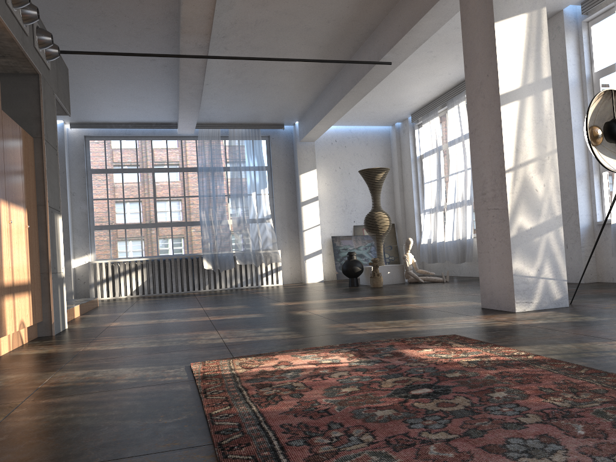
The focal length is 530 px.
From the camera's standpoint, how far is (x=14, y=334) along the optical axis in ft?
15.4

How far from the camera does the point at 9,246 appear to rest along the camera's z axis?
4.50m

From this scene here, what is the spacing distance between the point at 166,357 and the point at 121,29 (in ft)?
18.3

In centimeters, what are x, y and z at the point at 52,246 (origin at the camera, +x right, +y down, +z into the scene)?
(-293, 5, 561)

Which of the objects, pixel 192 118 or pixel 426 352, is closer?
pixel 426 352

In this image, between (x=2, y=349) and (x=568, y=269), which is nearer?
(x=2, y=349)

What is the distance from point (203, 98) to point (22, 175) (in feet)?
20.2

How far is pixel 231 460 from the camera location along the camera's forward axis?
65.5 inches

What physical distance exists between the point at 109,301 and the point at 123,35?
5.48 metres

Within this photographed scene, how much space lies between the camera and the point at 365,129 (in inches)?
555

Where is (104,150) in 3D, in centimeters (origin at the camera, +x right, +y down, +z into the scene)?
(-520, -213, 1227)

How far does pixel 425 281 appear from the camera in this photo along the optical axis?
10489 mm

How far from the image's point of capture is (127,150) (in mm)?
12405

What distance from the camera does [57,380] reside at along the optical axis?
3144mm

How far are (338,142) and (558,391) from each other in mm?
12153

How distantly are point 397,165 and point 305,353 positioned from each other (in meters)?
11.1

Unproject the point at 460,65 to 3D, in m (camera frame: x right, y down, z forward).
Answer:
(2.39, -3.26, 9.82)

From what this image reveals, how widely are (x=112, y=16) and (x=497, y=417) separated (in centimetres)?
716

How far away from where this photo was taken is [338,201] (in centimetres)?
1382

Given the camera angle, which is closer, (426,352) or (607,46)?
(426,352)

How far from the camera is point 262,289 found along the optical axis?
38.7 ft

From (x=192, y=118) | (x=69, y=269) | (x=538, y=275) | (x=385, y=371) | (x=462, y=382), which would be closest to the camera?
(x=462, y=382)

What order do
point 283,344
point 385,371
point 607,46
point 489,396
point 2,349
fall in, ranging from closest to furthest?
1. point 489,396
2. point 385,371
3. point 283,344
4. point 2,349
5. point 607,46
